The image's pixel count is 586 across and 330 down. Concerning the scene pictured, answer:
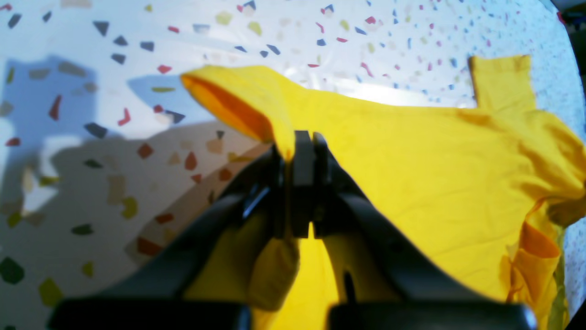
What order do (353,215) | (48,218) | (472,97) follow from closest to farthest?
(353,215) → (48,218) → (472,97)

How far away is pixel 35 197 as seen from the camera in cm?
13.0

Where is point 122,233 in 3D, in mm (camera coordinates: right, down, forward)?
(-103, 39, 145)

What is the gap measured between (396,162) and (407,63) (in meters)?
0.125

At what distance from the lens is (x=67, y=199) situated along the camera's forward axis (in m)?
0.136

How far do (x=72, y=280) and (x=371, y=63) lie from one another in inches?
11.22

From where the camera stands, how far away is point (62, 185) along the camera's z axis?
13.5cm

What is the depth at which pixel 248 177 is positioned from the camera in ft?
0.306

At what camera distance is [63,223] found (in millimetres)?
134

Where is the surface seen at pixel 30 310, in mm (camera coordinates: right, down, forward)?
(-137, 73, 123)

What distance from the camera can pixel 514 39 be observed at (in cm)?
45.5

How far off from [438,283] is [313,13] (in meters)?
0.239

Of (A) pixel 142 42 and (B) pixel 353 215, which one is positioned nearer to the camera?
(B) pixel 353 215

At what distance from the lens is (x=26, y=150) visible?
0.130 m

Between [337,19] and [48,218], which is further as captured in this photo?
[337,19]

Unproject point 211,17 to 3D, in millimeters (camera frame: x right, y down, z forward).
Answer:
(-64, -111, 183)

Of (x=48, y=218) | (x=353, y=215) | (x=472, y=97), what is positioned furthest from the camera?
(x=472, y=97)

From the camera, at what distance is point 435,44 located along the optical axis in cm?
30.7

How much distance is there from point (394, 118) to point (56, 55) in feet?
0.823

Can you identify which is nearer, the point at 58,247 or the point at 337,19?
the point at 58,247

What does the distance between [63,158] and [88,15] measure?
0.089 meters

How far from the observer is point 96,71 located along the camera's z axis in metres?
0.148

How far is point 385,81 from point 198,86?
0.185 metres
